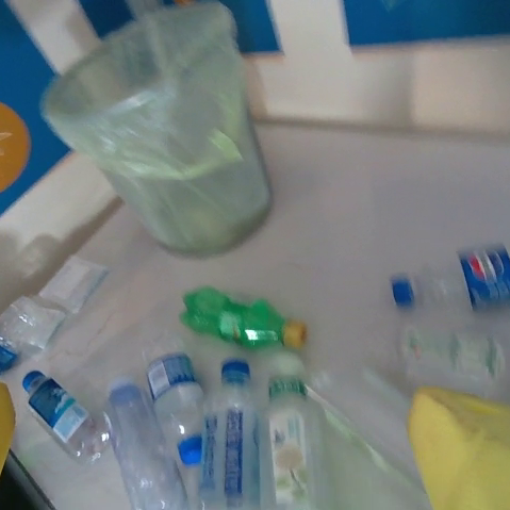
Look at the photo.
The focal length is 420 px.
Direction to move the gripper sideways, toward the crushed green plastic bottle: right.
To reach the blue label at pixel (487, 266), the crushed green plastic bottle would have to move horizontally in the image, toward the right.
